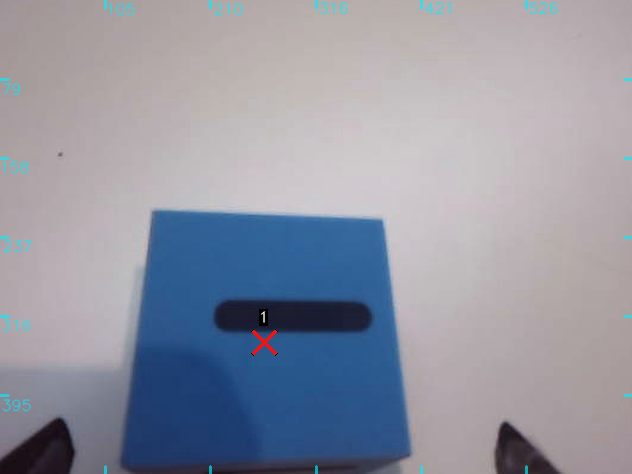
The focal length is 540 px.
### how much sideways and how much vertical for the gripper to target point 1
Left 0.2 inches; up 0.3 inches.

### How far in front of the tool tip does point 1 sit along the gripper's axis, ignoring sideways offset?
Approximately 0.6 inches.

